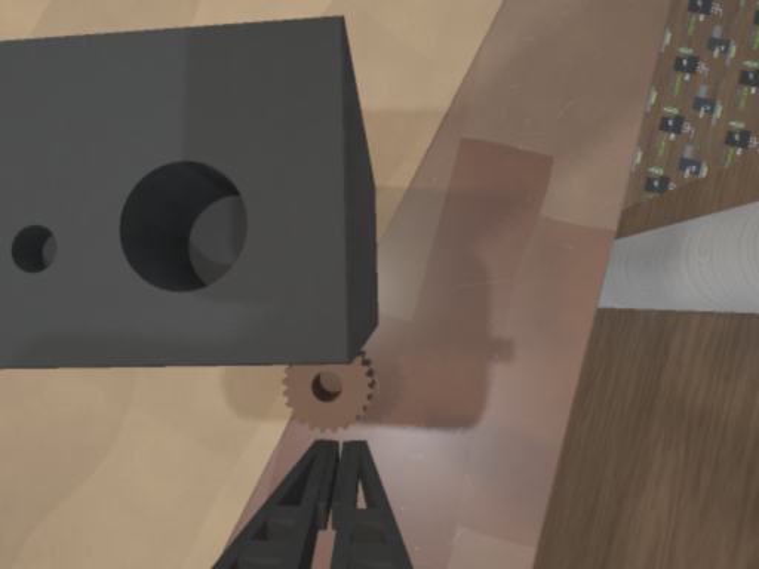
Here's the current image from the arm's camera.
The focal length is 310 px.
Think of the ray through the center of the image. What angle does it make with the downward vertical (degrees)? 4°
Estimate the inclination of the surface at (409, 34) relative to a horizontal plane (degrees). 0°
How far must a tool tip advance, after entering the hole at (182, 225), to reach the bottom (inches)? 0.7 inches
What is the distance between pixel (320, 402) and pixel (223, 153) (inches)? 3.5 inches
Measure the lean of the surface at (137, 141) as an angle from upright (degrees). 90°
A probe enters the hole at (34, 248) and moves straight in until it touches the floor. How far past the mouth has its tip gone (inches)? 0.2 inches
